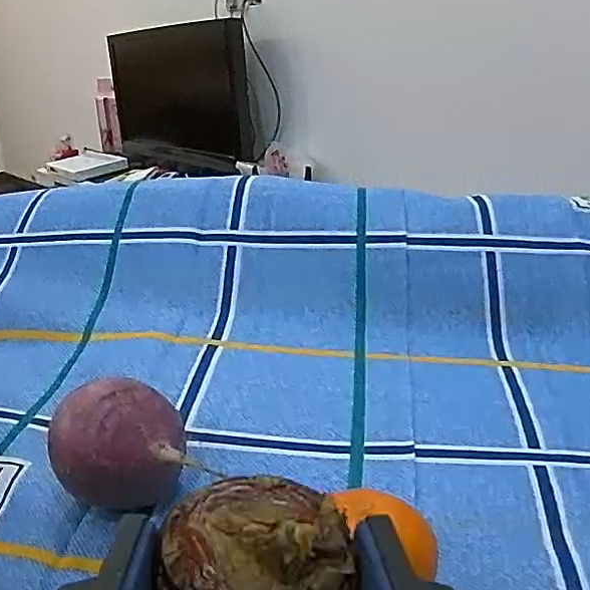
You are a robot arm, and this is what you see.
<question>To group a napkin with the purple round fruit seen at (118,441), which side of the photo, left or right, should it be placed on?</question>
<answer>Left.</answer>
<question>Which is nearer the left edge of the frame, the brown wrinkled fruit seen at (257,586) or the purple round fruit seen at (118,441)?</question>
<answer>The purple round fruit.</answer>
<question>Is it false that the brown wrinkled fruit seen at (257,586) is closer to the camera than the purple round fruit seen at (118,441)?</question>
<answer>No.</answer>
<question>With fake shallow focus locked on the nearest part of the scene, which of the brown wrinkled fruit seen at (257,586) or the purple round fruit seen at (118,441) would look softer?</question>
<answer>The purple round fruit.</answer>
